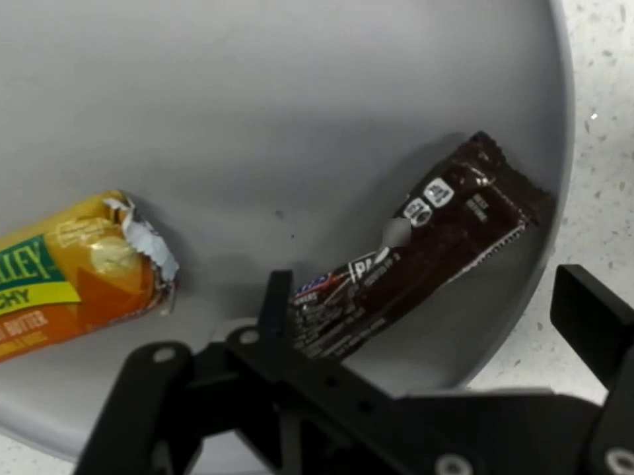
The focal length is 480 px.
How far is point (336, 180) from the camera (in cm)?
16.5
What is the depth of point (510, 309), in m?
0.174
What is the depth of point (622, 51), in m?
0.147
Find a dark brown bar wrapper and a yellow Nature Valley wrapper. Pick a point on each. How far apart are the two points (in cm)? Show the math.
Dark brown bar wrapper: pixel (434, 248), depth ≈ 15.6 cm
Yellow Nature Valley wrapper: pixel (24, 284), depth ≈ 15.5 cm
Difference across the image ≈ 13.3 cm
Depth difference = 15.6 - 15.5 = 0.1 cm
Total distance = sqrt(difference across the image^2 + depth difference^2) = sqrt(13.3^2 + 0.1^2) = 13.3 cm
